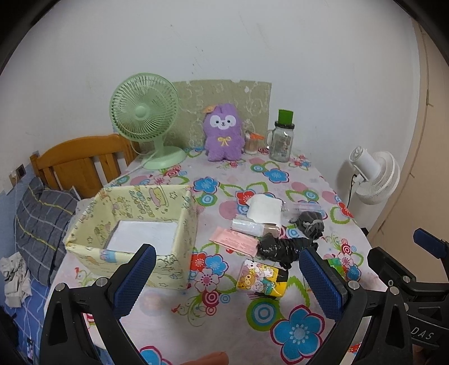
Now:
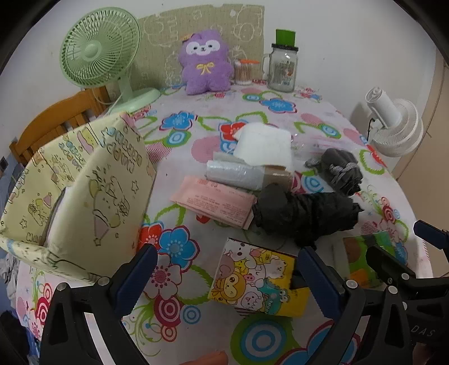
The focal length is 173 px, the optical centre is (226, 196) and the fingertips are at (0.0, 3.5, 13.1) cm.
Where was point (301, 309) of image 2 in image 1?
[282, 292]
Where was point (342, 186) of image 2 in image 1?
[310, 234]
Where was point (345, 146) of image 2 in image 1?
[317, 208]
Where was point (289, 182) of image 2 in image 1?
[277, 232]
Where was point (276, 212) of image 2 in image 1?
[269, 247]
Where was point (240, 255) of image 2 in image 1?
[252, 266]
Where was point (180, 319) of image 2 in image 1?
[218, 301]
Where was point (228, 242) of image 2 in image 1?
[246, 260]
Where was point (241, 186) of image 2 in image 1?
[251, 234]
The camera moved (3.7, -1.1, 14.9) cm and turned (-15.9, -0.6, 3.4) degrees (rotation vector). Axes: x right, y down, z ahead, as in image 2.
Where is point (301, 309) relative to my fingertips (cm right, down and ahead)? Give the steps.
Match in image 1: (282, 292)
Lens distortion: significant, but it mostly cancels in the depth
Without the rotation = (282, 292) rotated by (15.9, 0.6, -3.4) degrees = (282, 234)
Disparity in y = 234 - 309 = -75 px
Pixels from centre = 234 - 196 = 38 px
Depth = (focal length × move down - pixels from centre × move ahead) / disparity = (173 × (-1.1) - 38 × 14.9) / (-75) = (-190.3 - 566.2) / (-75) = -756.5 / (-75) = 10.1 cm
Right of the camera ≈ 5.7 cm
Down from the camera ≈ 8.5 cm
From the fingertips = (right, down, depth) - fingertips = (5.7, 8.5, 10.1) - (0.0, 3.5, 13.1) = (5.7, 5.0, -3.0) cm
If I closed now, would that point be between the fingertips? no
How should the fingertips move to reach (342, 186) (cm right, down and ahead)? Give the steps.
Match in image 1: (310, 234)
Lens distortion: too large to triangulate
Depth by eye ≈ 17.2 cm
Right of the camera ≈ 13.7 cm
Down from the camera ≈ -1.1 cm
From the fingertips = (right, down, depth) - fingertips = (13.7, -1.1, 17.2) - (0.0, 3.5, 13.1) = (13.7, -4.6, 4.1) cm
If I closed now, would that point be between the fingertips? no
